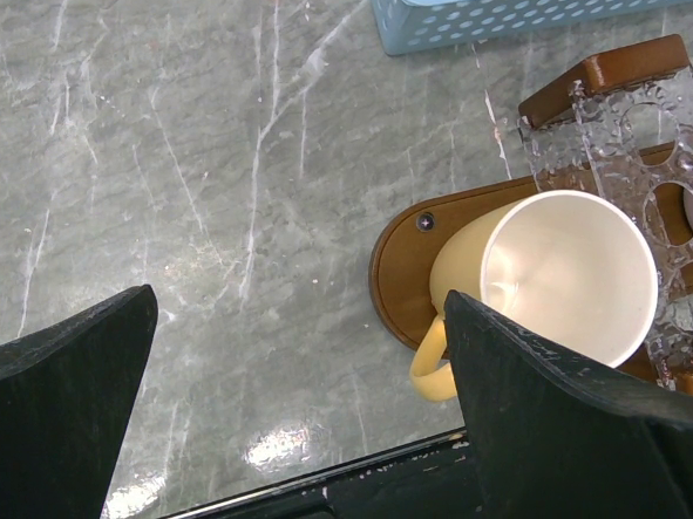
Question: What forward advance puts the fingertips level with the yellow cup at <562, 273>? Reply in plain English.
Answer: The gripper's remaining advance to be level with the yellow cup at <562, 273> is 8.0 centimetres.

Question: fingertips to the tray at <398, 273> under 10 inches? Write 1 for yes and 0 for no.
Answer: 1

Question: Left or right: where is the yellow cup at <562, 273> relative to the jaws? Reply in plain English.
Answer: With respect to the fingers, the yellow cup at <562, 273> is located on the right.

